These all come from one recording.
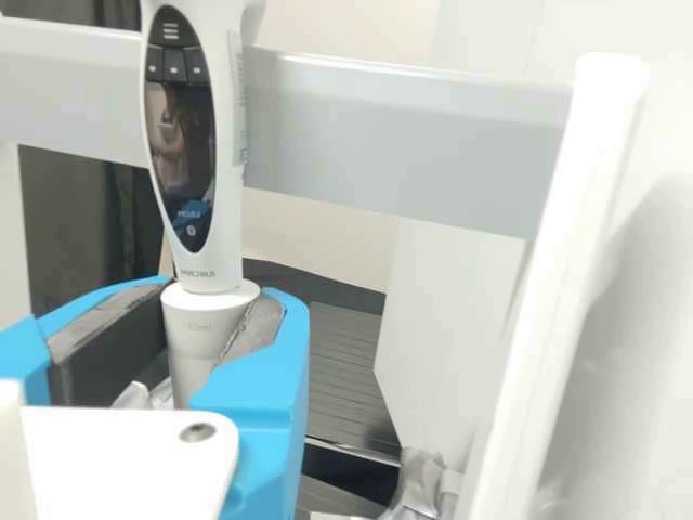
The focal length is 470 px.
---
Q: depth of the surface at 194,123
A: 110 millimeters
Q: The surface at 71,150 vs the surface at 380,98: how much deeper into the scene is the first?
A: 40 millimeters
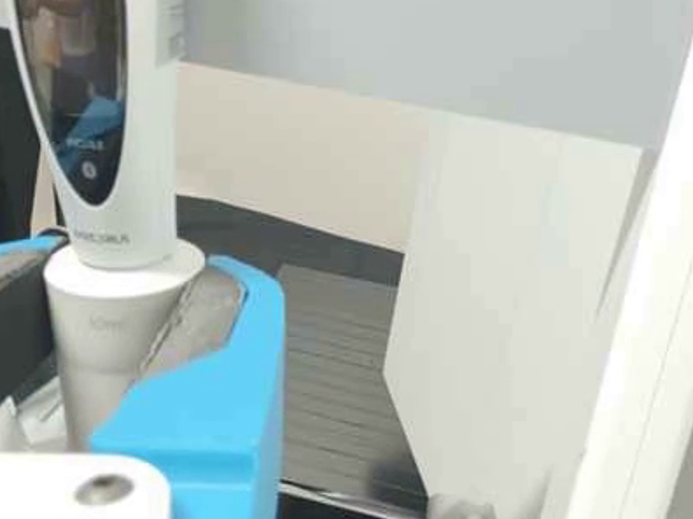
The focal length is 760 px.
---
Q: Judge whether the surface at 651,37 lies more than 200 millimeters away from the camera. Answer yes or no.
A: No
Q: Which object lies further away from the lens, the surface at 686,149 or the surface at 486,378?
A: The surface at 486,378
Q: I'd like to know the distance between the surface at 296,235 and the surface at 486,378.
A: 771 millimeters
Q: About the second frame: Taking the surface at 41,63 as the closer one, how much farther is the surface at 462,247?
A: 286 millimeters
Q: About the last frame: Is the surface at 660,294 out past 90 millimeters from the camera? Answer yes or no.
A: Yes
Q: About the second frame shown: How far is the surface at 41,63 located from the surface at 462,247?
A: 306 millimeters
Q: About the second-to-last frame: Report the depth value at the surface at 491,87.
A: 159 millimeters
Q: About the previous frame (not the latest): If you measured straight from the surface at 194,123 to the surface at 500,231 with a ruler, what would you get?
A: 107 millimeters
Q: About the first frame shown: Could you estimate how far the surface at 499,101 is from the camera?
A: 159 millimeters
